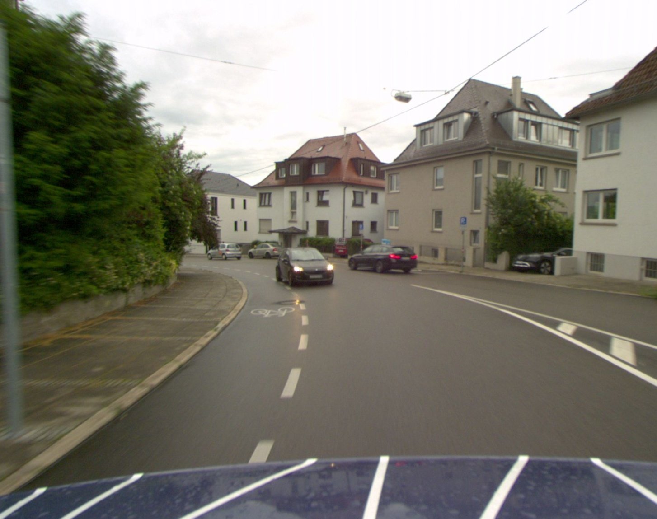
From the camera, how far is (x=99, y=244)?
434 inches

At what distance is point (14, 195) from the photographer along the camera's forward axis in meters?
6.03

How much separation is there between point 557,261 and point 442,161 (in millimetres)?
12348

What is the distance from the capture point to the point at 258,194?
49.1 meters

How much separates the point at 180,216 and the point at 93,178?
32.2 feet

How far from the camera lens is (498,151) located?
77.1ft

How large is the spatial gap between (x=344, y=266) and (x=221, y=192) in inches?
1216

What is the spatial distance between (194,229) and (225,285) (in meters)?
2.53

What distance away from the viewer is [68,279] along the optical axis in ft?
25.5

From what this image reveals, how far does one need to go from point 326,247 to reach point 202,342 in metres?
33.1

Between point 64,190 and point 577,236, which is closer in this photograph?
point 64,190

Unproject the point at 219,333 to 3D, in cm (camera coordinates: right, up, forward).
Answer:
(-197, -139, 818)

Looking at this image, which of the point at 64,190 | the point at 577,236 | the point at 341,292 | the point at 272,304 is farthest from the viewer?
the point at 577,236

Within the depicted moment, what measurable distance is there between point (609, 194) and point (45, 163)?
752 inches

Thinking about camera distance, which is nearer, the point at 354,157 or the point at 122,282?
the point at 122,282

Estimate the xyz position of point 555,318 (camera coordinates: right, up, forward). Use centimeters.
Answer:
(503, -131, 845)

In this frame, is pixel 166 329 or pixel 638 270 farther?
pixel 638 270

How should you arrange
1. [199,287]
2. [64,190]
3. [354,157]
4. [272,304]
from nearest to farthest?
1. [64,190]
2. [272,304]
3. [199,287]
4. [354,157]

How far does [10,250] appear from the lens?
6.95m

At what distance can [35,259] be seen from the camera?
6.85m

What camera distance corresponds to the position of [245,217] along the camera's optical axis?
188 ft

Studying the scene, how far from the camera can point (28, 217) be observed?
20.8 feet

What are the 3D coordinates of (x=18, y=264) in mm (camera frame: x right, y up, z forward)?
(-4544, -60, 6910)
